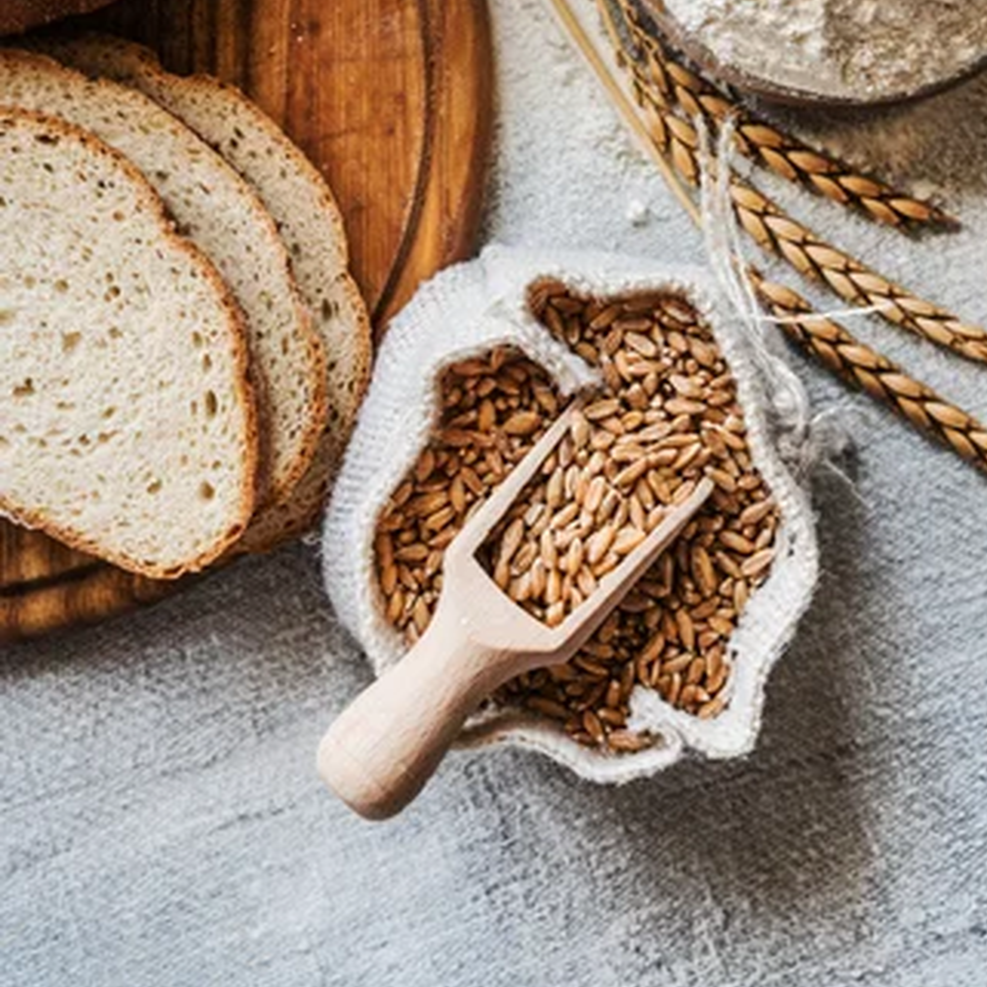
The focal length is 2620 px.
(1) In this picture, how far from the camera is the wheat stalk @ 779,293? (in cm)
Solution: Maybe 57.1 cm.
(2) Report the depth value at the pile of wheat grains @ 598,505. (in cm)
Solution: Estimated at 54.1 cm.
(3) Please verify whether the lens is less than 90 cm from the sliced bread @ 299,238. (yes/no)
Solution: yes
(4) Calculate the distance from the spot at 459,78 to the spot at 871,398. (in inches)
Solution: Around 4.5 in, point to point.
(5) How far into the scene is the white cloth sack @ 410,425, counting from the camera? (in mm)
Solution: It's about 542 mm away.
